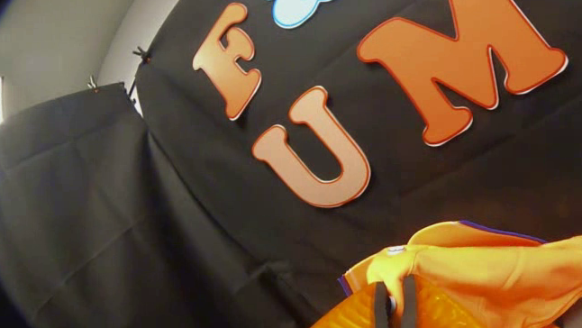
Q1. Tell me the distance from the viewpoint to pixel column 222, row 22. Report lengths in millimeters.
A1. 880 mm

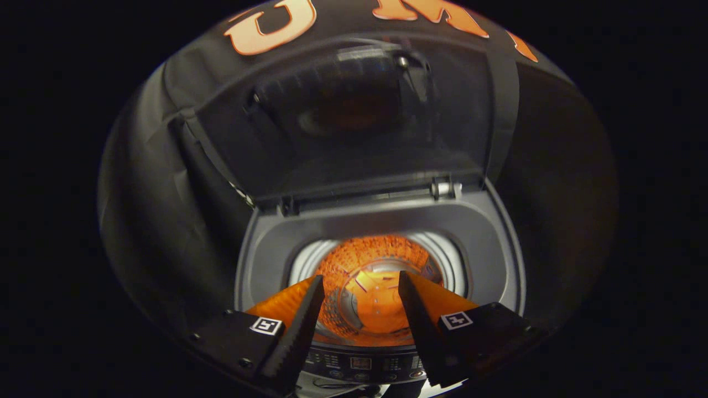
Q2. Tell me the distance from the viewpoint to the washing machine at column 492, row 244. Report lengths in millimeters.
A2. 168 mm

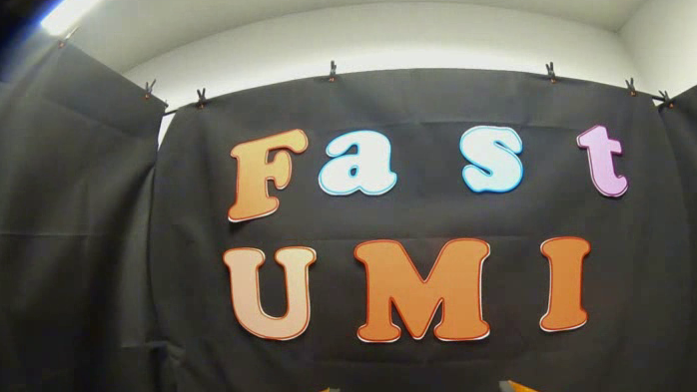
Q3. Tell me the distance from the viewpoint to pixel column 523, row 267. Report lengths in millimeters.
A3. 831 mm

